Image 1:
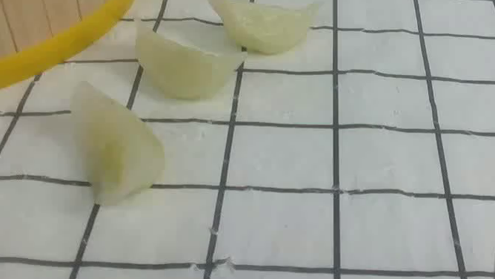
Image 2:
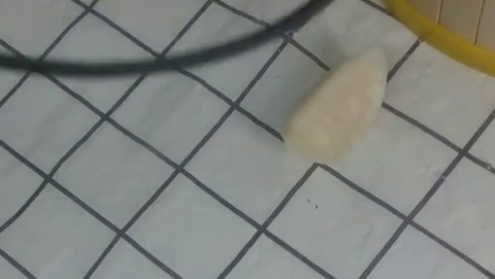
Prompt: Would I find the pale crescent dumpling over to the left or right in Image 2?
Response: right

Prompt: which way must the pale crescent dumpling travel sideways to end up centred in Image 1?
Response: right

